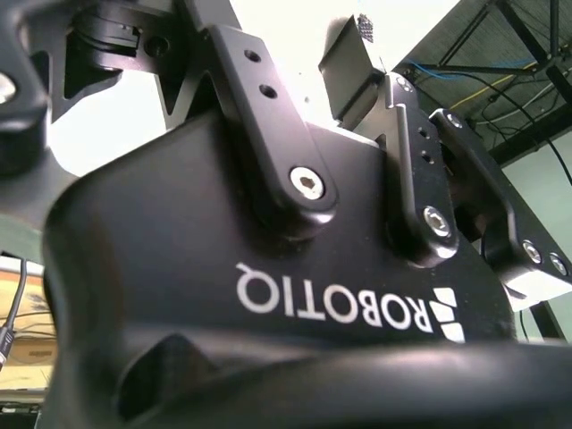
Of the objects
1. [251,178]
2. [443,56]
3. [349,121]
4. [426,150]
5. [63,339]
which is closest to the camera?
[63,339]

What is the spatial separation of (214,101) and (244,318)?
0.065m

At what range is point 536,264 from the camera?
0.109 meters

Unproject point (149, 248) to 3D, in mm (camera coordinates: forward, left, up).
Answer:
(62, 23, -6)

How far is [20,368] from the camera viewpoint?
52.44 inches

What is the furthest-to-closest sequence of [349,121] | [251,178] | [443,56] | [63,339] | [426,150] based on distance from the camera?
[443,56] → [349,121] → [426,150] → [251,178] → [63,339]

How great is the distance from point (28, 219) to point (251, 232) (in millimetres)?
45

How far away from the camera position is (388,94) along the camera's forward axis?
0.425 ft

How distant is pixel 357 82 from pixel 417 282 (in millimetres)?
94

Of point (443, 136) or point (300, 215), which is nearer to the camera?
point (300, 215)

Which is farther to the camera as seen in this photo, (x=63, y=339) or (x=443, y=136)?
(x=443, y=136)

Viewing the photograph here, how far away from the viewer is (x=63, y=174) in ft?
0.260

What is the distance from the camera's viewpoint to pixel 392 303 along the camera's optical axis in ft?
0.259

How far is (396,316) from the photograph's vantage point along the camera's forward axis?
0.077 metres

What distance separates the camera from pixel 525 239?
11.3 cm

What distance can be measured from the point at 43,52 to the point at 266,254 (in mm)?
77

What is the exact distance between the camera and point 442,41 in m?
1.159

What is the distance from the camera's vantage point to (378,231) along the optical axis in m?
0.090

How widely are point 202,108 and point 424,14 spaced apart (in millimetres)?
211

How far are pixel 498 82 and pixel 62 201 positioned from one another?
5.218 ft

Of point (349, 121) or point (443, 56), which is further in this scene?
point (443, 56)

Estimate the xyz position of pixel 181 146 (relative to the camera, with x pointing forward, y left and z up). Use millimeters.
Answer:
(78, 22, 15)

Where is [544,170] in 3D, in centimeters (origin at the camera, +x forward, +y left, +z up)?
(135.6, -101.1, 16.6)
